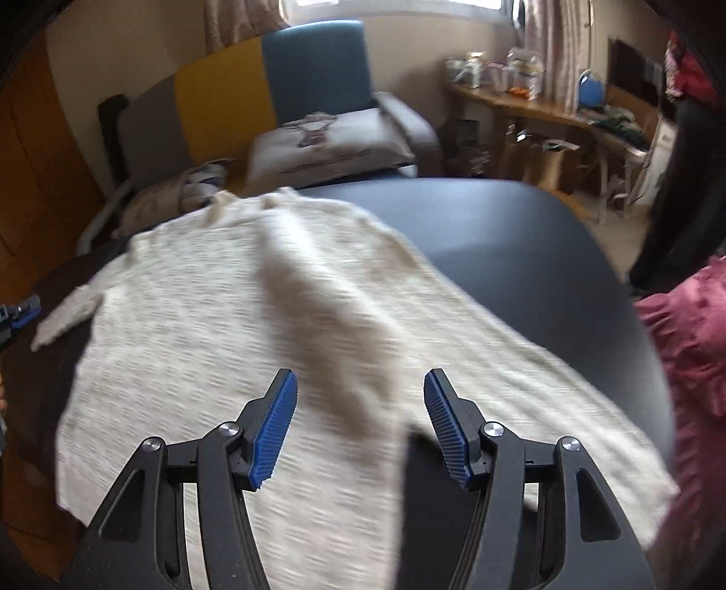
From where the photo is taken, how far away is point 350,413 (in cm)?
17.9

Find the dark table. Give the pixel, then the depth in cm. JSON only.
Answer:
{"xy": [521, 253], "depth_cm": 27.7}

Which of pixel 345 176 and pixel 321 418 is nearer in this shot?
pixel 321 418

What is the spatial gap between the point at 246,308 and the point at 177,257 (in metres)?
0.177

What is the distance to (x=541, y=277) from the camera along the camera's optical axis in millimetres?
253

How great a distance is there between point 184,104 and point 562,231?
1.214m

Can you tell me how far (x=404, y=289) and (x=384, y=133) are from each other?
0.695 meters

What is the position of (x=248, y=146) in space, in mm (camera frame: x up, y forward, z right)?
(582, 877, -417)

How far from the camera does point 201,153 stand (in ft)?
2.806

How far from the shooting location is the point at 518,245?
28.5 cm

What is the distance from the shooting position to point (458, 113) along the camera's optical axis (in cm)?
104.4

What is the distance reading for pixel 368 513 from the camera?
0.458 feet

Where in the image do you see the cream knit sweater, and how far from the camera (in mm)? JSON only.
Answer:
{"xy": [253, 307], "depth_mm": 252}

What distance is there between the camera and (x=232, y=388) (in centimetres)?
20.7

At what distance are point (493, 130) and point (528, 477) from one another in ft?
3.629

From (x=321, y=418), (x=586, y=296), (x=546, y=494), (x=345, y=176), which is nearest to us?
(x=546, y=494)

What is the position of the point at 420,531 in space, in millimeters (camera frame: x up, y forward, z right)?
(-145, 130, 39)

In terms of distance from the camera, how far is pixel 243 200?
372mm

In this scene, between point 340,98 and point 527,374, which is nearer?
point 527,374
